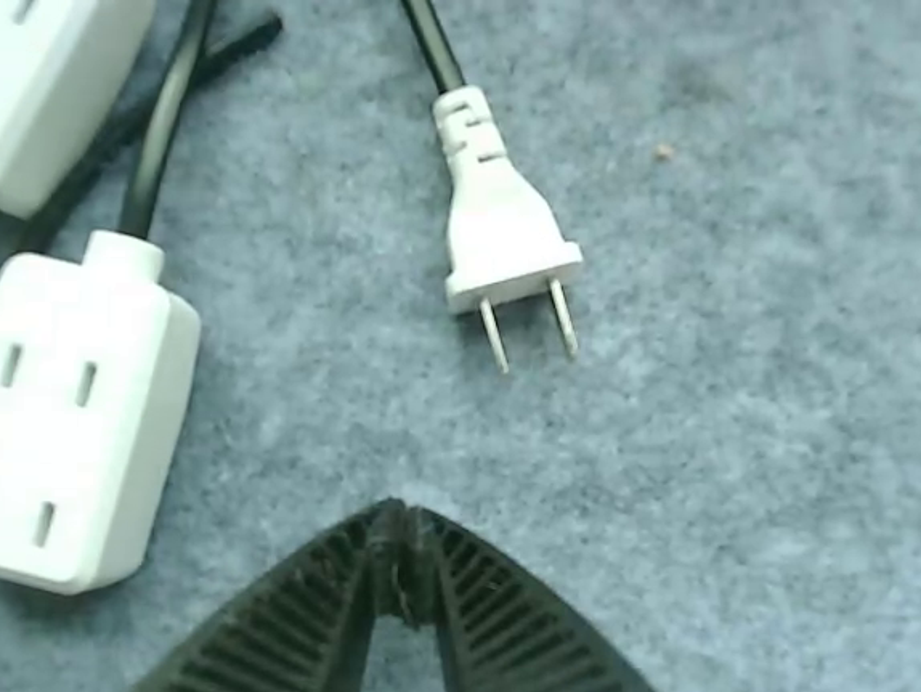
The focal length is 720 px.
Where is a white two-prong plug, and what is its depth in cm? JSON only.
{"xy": [504, 241], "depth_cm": 12.3}
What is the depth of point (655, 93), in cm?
13.9
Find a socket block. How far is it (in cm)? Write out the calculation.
Location: (60, 424)
Edges: (15, 580), (116, 233)
Span in the image = sqrt((116 - 15)^2 + (580 - 233)^2) = 361 px
Physical span: about 5.7 cm
Distance = focal length * physical span / span in the image = 720 * 5.7 / 361 = 11.4 cm
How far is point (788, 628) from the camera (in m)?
0.129
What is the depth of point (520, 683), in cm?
8.5
